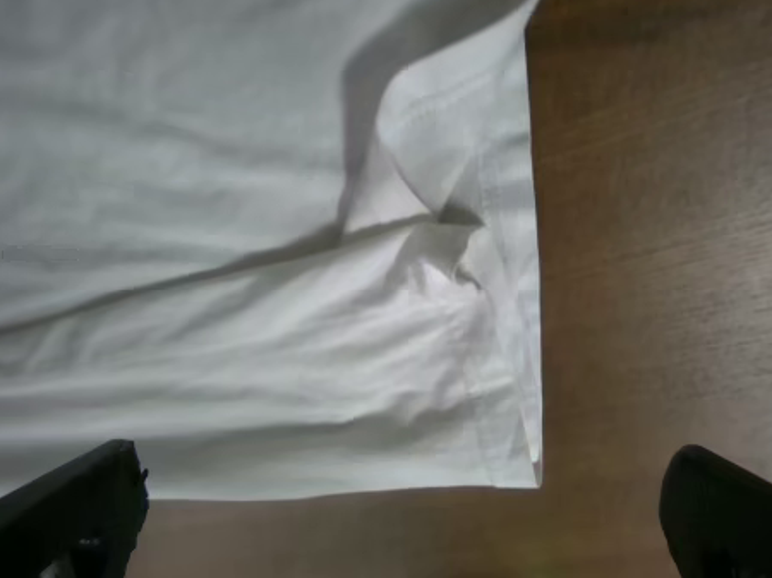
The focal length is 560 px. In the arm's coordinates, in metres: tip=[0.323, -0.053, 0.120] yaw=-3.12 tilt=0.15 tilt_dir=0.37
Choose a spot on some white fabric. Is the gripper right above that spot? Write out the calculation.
White fabric: at (199, 249)
Spot straight below the gripper: (455, 201)
Error right in the picture ≈ -0.108 m
Error up in the picture ≈ -0.028 m
Picture right, in the arm's axes = (cos(yaw), sin(yaw)) = (cos(-3.12), sin(-3.12)) = (-1.000, -0.022)
Picture up, in the arm's axes = (-sin(yaw), cos(yaw)) = (0.022, -1.000)
Move = error right × picture right + error up × picture up = -0.108 × (-1.000, -0.022) + (-0.028) × (0.022, -1.000) = (0.107, 0.030) m
New position = tip + move = (0.323, -0.053) + (0.107, 0.030) = (0.430, -0.023) m
Length of the move = √(0.107² + 0.030²) = 0.111 m
Lined up (within 0.02 m)? 0.111 ≥ 0.02, so no
